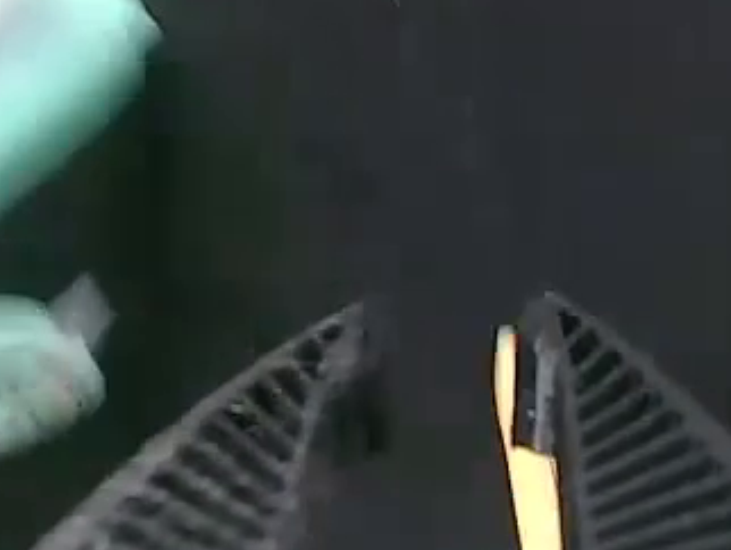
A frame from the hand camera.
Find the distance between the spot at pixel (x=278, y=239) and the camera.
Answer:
290 millimetres.
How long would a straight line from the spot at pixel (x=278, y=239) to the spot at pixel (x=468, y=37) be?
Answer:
92 millimetres.
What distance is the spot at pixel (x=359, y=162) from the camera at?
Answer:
300 millimetres.
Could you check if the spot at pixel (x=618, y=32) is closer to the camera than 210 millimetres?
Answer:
No.
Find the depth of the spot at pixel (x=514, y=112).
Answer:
310 millimetres.
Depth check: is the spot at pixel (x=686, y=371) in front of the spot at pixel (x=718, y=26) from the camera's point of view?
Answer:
Yes.
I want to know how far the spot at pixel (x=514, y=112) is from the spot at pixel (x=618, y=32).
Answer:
49 millimetres.
